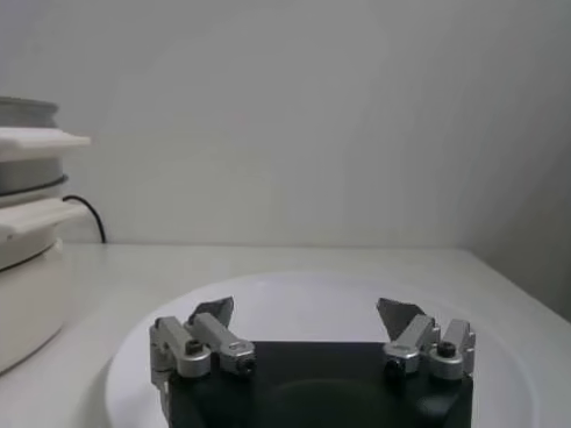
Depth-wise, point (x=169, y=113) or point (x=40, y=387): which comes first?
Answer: point (x=40, y=387)
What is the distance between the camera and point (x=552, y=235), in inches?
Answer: 25.4 in
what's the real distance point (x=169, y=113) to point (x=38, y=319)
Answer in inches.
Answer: 15.3 in
